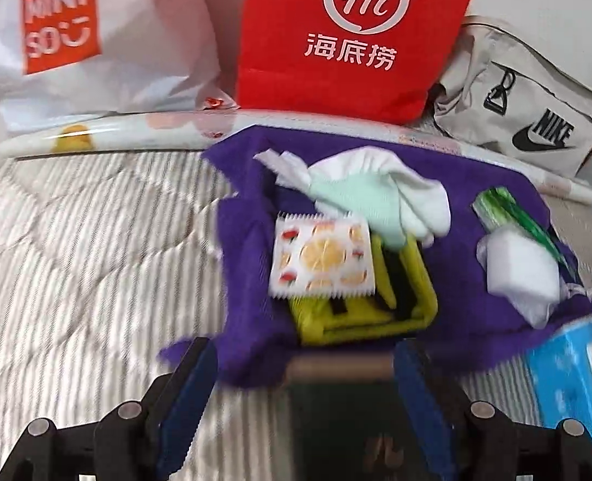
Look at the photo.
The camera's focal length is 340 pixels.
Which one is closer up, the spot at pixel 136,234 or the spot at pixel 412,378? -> The spot at pixel 412,378.
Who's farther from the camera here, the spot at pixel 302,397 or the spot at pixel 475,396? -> The spot at pixel 475,396.
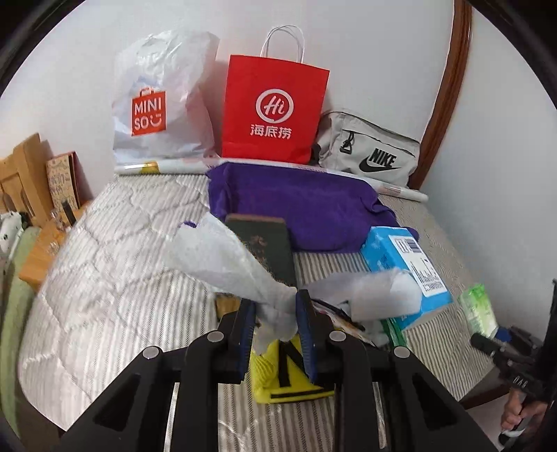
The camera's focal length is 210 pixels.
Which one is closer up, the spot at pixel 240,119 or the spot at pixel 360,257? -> The spot at pixel 360,257.
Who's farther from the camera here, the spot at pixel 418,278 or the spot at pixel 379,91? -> The spot at pixel 379,91.
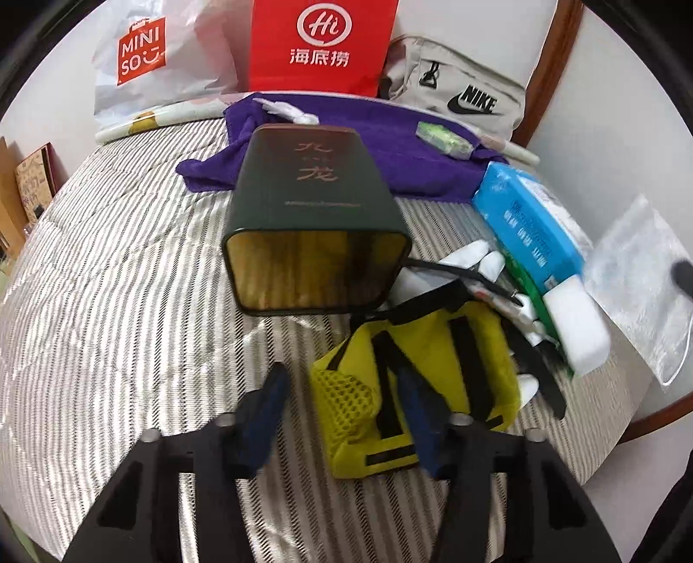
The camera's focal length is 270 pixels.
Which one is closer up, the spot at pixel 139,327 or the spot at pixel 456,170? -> The spot at pixel 139,327.
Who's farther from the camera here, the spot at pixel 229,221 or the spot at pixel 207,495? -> The spot at pixel 229,221.
